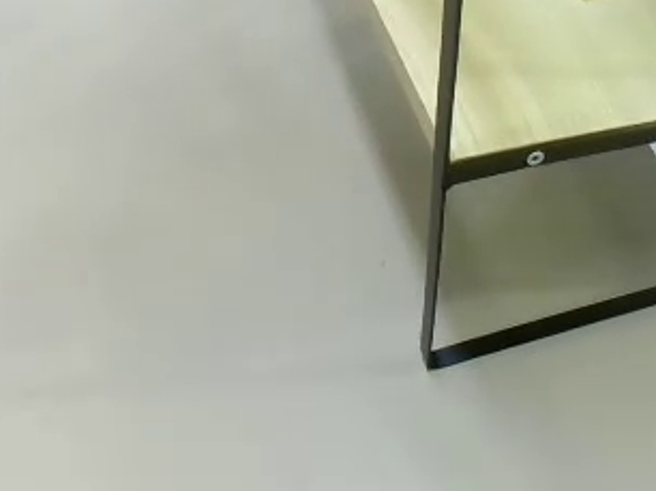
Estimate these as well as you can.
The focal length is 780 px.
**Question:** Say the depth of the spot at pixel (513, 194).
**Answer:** Around 48 centimeters.

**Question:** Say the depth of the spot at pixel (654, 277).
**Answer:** Around 44 centimeters.

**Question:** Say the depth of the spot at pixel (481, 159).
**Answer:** Around 29 centimeters.

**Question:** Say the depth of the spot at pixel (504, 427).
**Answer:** Around 39 centimeters.

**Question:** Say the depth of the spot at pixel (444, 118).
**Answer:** Around 27 centimeters.

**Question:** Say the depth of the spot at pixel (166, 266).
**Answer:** Around 47 centimeters.

